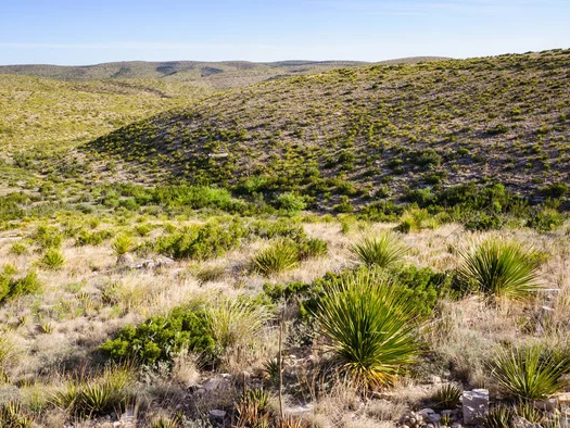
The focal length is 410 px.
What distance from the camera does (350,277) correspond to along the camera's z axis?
19.6ft

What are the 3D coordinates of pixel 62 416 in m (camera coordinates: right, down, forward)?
(-1.93, 1.76, 3.52)

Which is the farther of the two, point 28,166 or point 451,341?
point 28,166

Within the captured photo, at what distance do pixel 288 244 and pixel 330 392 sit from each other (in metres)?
5.27

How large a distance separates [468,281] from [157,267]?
6.11 m

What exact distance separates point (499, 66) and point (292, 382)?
4364 cm

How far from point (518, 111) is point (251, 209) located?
20013 millimetres

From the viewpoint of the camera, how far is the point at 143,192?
2452 cm

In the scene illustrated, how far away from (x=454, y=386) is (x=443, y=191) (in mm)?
17499

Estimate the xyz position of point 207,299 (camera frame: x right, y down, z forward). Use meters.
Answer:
(-1.09, 1.20, 5.74)

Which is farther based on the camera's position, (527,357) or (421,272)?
(421,272)

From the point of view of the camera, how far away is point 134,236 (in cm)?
1335

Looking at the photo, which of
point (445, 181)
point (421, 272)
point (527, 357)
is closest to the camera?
point (527, 357)

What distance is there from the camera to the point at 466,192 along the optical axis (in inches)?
751

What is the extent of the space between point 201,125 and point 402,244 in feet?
109

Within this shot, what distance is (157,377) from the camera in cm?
414

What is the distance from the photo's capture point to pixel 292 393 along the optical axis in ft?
12.7

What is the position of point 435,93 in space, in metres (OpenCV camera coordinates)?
(13.03, -10.37, 35.41)

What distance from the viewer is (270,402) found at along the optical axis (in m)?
3.59

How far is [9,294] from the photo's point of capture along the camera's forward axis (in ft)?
22.4

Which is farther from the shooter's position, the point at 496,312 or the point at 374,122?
the point at 374,122

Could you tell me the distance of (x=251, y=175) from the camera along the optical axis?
2672cm

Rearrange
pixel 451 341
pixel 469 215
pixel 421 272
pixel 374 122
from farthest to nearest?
pixel 374 122, pixel 469 215, pixel 421 272, pixel 451 341
